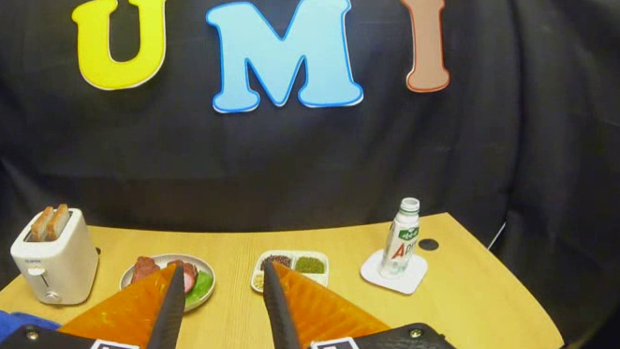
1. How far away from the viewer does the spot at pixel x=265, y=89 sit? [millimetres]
536 millimetres
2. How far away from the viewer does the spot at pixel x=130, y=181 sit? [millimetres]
557 millimetres
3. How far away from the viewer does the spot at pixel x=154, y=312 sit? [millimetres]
98 millimetres
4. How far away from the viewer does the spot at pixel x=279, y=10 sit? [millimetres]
484 millimetres
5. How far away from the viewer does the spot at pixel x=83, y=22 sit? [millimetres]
412 millimetres
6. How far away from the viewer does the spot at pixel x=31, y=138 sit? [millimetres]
467 millimetres
